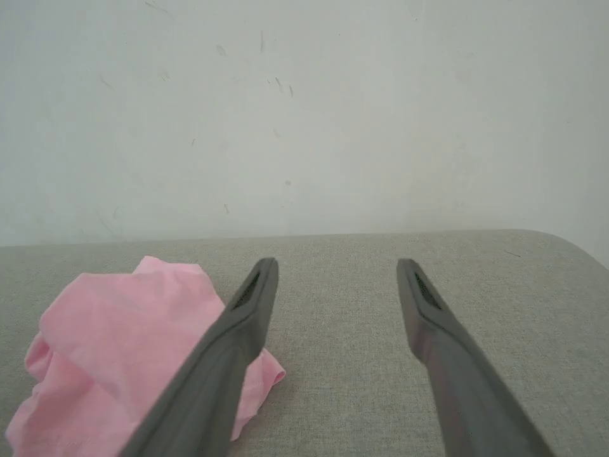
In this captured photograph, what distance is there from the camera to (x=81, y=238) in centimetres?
70.2

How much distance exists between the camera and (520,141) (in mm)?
473

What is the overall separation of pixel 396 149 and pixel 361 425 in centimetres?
41.8

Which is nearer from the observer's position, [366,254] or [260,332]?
[260,332]

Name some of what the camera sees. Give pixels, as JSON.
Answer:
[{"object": "garment", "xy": [118, 342]}]

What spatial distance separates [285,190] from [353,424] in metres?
0.425

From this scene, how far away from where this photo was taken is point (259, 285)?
0.313 feet

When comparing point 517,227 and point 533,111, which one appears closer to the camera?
point 533,111

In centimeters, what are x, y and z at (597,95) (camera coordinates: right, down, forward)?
(44.6, -20.4, 42.0)

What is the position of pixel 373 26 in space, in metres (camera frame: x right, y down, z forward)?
(0.097, -0.285, 0.429)

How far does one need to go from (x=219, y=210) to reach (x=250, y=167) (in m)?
0.113

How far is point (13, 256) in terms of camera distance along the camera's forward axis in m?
0.516

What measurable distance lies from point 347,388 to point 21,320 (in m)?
0.346

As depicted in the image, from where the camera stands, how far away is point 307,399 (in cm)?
23.1

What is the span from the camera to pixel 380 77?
460 mm

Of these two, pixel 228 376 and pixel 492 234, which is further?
pixel 492 234

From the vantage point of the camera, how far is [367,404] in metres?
0.222

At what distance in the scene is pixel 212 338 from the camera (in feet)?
0.255
